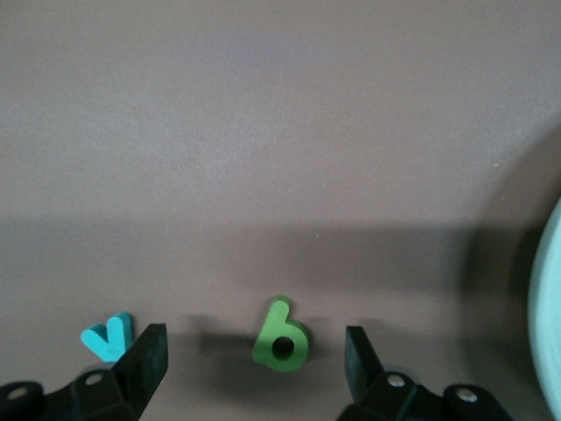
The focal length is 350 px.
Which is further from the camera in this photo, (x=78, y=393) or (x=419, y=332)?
(x=419, y=332)

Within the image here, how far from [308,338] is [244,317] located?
32mm

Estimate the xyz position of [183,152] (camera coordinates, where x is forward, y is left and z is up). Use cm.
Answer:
(16.6, 4.7, 2.8)

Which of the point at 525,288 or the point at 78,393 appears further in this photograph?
the point at 525,288

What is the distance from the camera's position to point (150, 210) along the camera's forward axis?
0.554 ft

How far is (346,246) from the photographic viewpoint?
0.16 metres

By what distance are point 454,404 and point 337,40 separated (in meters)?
0.15

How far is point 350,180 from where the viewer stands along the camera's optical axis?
160 millimetres

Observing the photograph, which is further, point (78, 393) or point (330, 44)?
point (330, 44)

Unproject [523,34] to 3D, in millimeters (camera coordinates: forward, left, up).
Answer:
(152, -108, 78)

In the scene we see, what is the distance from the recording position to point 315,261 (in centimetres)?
16.3

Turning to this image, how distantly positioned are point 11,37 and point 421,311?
24.0 cm

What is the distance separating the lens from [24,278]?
17.6cm

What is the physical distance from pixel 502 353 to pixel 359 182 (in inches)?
4.04

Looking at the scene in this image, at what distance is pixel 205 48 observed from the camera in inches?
6.43

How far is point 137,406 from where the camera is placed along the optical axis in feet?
0.40

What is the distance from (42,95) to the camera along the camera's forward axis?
17.1 cm

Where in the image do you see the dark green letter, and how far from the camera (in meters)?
(282,335), 0.159 meters
